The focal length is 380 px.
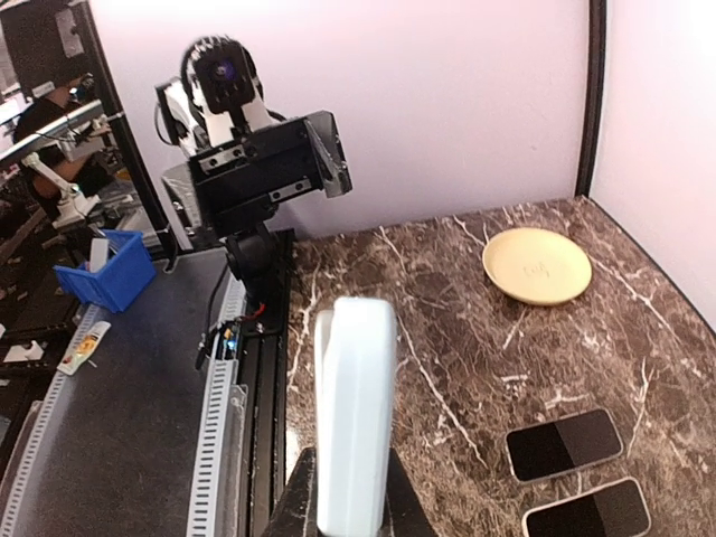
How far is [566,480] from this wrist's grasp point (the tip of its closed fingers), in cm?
41.2

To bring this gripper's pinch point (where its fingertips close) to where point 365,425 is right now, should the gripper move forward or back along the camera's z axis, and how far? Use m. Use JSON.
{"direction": "back", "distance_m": 0.028}

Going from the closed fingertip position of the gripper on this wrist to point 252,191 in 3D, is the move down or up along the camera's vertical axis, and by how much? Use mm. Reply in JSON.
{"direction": "up", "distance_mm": 114}

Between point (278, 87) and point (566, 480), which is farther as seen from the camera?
point (278, 87)

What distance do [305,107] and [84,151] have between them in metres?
0.566

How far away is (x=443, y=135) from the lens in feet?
2.462

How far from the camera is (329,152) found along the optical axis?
0.259m

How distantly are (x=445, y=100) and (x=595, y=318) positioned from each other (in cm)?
49.7

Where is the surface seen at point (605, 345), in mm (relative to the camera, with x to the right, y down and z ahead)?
(389, 114, 481)

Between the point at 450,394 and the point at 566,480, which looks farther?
the point at 450,394

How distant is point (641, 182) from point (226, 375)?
0.872 metres

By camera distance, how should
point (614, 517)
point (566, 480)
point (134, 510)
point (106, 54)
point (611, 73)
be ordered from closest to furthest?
point (614, 517), point (566, 480), point (134, 510), point (106, 54), point (611, 73)

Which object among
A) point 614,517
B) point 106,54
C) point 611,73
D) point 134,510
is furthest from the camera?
point 611,73

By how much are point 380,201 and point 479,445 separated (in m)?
0.559

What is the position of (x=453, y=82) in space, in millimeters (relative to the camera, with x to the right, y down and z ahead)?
(211, -372, 681)

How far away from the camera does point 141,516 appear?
1.249 feet

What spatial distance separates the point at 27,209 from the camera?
9.675ft

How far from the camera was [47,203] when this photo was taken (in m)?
1.114

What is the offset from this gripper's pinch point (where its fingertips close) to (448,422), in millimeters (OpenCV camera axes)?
(127, 141, 356)

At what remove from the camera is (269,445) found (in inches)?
18.05

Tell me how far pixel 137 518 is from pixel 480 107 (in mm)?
928

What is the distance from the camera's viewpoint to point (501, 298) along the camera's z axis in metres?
0.597

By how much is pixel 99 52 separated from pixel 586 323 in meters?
0.987

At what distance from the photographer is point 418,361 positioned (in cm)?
53.0

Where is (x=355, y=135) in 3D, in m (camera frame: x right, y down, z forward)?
(0.015, -0.266, 0.734)

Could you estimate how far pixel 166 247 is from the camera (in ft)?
2.726
